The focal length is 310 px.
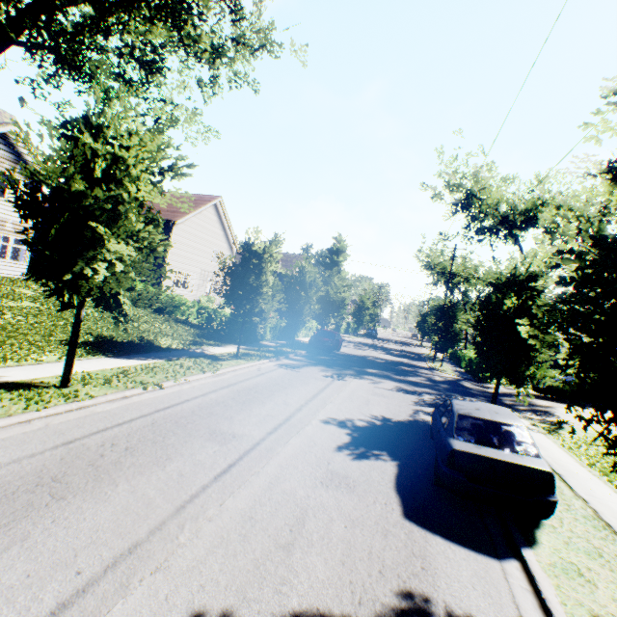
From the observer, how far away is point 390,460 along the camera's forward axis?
7.29 m

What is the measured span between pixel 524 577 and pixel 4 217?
2679cm

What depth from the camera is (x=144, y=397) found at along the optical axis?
824 cm

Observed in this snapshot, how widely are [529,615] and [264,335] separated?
64.1 feet

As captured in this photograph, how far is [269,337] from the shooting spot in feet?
75.8

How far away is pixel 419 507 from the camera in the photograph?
5.60 metres

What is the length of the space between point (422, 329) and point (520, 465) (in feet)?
186

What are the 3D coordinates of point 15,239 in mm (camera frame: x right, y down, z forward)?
(-18228, -4294, 19219)

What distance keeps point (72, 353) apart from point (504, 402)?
788 inches

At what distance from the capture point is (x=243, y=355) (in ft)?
52.8

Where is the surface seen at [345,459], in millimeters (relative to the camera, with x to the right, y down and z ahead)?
(829, 3370, 6891)

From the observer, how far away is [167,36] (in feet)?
33.6

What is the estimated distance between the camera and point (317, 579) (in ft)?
12.1

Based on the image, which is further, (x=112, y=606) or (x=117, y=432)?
(x=117, y=432)

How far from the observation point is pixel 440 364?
28.4m

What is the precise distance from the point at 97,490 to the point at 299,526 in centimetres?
297

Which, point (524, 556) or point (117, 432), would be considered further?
point (117, 432)

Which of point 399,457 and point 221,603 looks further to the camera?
point 399,457

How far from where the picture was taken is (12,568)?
123 inches

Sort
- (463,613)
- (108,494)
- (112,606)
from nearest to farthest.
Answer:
(112,606)
(463,613)
(108,494)

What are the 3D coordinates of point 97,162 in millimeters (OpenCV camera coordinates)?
(-4582, -3177, 6711)

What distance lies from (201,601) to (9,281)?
72.0 ft

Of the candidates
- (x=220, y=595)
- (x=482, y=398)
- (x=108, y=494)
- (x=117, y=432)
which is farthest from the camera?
(x=482, y=398)
